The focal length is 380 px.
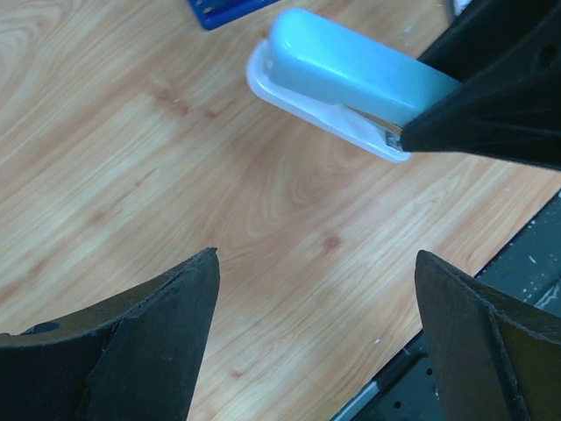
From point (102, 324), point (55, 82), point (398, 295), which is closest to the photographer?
point (102, 324)

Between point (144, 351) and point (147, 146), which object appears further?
point (147, 146)

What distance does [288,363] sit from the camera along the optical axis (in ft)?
1.032

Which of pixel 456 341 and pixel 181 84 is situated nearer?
pixel 456 341

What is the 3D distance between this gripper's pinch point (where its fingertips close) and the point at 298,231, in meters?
0.165

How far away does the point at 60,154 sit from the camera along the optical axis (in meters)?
0.291

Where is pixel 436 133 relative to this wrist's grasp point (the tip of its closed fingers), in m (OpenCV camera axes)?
(0.057, -0.054, 0.017)

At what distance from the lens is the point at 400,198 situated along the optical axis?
323mm

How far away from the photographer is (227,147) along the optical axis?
0.305m

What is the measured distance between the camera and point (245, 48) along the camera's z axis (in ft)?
1.000

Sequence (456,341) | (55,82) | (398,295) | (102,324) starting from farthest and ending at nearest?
(398,295)
(55,82)
(456,341)
(102,324)

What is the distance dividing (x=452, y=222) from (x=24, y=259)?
1.123 ft

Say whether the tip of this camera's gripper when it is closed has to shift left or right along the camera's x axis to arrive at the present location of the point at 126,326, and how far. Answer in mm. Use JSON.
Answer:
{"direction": "left", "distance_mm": 45}

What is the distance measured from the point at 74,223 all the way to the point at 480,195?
33.8cm

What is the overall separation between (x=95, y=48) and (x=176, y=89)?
0.205 feet

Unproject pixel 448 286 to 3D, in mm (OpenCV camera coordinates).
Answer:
(50, 23, 108)

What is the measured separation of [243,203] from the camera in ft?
1.008

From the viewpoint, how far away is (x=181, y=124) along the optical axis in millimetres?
300

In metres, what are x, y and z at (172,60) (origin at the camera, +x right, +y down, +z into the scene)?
(-0.082, -0.115, 0.298)

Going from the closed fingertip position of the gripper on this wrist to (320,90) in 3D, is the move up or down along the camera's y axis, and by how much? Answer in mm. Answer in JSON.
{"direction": "up", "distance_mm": 71}

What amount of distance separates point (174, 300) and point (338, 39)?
120 millimetres

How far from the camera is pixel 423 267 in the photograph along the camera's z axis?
13.2 centimetres

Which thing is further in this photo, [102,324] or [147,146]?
[147,146]

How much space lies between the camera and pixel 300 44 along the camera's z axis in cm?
15.1

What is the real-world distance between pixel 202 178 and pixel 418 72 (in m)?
0.188

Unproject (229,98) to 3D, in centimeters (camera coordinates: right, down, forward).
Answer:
(-3.9, -8.8, 30.4)

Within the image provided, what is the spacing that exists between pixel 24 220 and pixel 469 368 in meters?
0.305
